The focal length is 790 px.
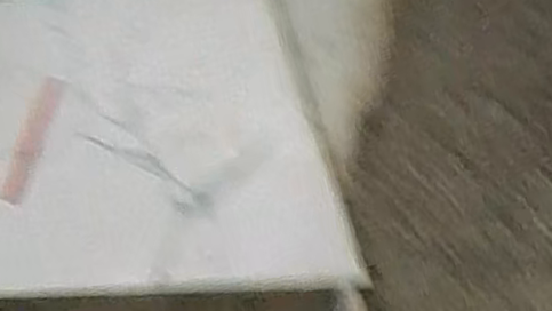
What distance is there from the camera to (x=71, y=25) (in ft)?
2.707

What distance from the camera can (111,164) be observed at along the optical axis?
643 mm

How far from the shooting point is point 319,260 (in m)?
0.559

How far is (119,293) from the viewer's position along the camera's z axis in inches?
20.85

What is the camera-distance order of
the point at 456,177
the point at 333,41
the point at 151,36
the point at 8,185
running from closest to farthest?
the point at 456,177 < the point at 8,185 < the point at 333,41 < the point at 151,36

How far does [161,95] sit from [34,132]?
12.1 centimetres

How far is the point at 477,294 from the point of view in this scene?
405 mm

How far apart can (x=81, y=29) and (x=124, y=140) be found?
0.209m

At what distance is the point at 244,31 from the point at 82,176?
261 millimetres

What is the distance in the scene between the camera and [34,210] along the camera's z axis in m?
0.590

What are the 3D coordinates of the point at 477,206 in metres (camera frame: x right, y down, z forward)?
(0.102, 0.026, 0.404)

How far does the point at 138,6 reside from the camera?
0.862 meters

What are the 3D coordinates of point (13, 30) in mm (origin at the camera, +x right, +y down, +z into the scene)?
(-269, -128, 802)

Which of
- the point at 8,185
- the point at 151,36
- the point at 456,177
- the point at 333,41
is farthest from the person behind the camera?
the point at 151,36

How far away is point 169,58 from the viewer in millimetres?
771

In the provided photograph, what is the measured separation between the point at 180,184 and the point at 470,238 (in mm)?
273

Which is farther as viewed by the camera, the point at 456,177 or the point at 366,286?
the point at 366,286

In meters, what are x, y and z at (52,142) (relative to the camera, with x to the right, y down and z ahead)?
(-0.189, -0.011, 0.660)

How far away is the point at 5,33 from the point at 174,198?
0.317 m

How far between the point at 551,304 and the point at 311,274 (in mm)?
241

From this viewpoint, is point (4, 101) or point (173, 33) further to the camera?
point (173, 33)

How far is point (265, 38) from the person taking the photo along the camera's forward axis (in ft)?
2.585

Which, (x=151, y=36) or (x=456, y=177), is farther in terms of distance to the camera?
(x=151, y=36)
